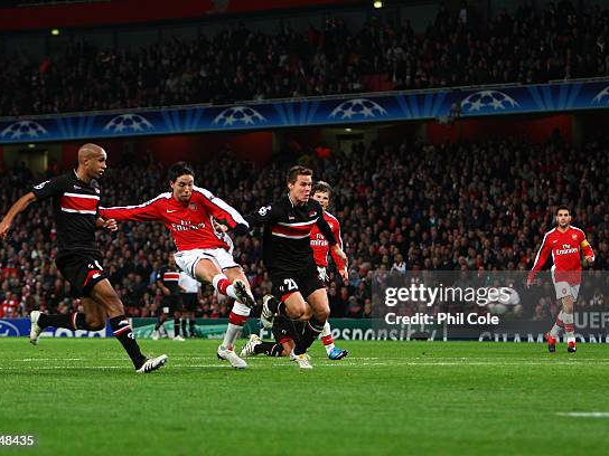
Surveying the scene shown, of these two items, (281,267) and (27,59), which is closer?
(281,267)

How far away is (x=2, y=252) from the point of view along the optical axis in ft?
143

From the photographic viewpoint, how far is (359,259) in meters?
34.7

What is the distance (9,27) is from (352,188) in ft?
67.4

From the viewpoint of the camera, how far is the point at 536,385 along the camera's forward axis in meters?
12.2

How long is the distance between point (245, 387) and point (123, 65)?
1439 inches

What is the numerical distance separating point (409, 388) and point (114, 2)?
4112cm

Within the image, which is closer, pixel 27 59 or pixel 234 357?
pixel 234 357

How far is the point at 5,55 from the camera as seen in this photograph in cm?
5290

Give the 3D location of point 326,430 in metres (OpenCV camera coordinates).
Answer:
(0.14, 1.35, 8.11)

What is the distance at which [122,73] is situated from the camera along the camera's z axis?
46626mm

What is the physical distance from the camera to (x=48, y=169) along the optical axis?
4945 centimetres

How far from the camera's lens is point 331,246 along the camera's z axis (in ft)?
54.4

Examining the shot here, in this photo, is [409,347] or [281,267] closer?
[281,267]

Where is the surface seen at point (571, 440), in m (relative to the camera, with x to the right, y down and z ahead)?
(1.66, 1.33, 7.62)

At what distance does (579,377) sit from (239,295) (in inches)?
152

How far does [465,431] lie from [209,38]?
4209 cm

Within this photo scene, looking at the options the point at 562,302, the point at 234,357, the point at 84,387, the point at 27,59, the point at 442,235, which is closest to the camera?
the point at 84,387

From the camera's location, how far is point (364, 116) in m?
40.0

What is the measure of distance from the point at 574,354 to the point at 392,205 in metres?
16.9

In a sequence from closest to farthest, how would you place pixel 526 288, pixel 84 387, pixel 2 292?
pixel 84 387 → pixel 526 288 → pixel 2 292

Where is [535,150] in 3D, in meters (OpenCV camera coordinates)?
(7.00, -2.36, 37.06)

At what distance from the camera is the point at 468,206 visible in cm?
3520
